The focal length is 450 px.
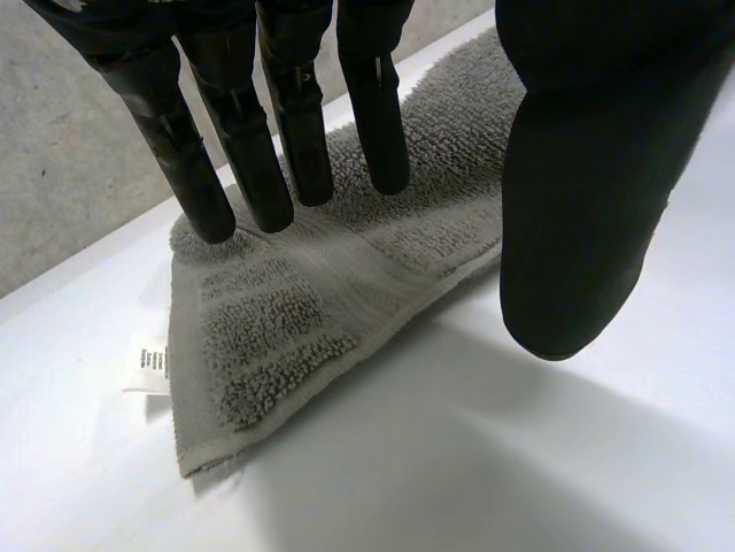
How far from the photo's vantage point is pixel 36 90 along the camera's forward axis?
522mm

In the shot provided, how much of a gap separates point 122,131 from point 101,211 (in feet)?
0.349

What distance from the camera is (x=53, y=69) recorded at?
1.727 feet

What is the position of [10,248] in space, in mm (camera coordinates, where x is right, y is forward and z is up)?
(-435, 543, 37)

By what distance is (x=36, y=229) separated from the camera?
55.2cm

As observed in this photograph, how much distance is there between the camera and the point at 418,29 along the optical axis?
2.555 feet

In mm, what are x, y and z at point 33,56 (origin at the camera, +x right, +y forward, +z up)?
(-385, 514, 256)

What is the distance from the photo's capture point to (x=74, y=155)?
55.6cm

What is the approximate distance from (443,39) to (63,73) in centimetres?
59.0

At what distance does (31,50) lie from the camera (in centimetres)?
51.2

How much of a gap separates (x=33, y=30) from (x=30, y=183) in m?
0.172

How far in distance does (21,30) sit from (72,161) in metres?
0.145

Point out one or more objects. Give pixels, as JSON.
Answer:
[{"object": "tag", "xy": [147, 366]}]

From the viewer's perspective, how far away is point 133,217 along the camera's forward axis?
1.991ft

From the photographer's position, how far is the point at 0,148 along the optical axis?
0.517 meters
